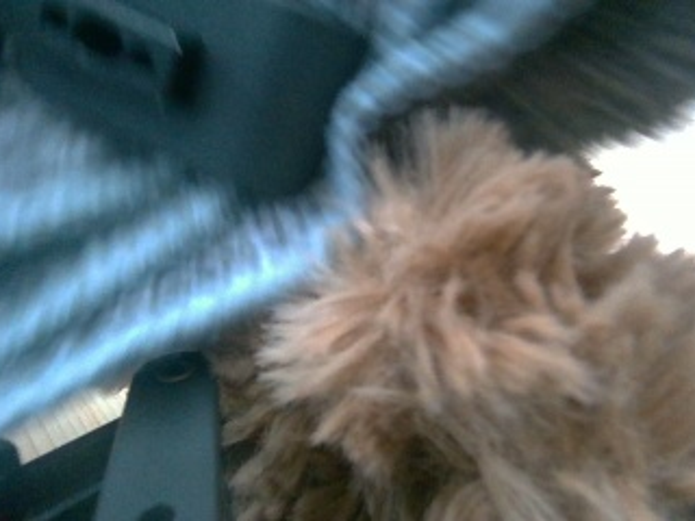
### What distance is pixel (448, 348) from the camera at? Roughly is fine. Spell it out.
six centimetres

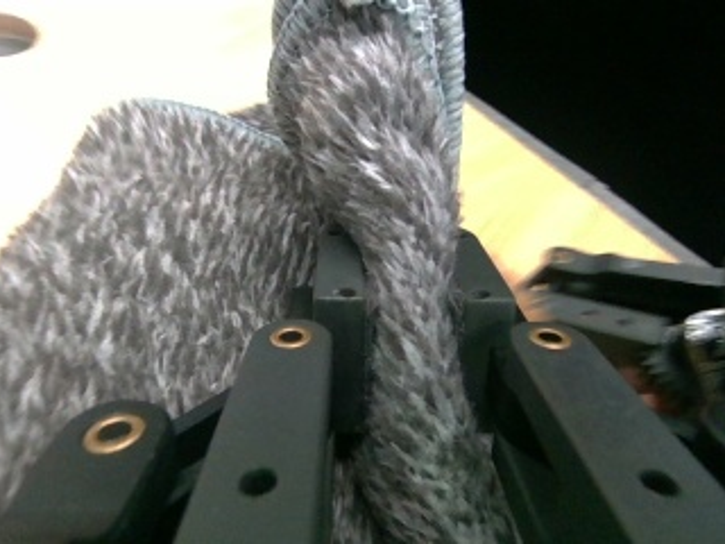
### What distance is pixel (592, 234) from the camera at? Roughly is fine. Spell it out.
thirty-three centimetres

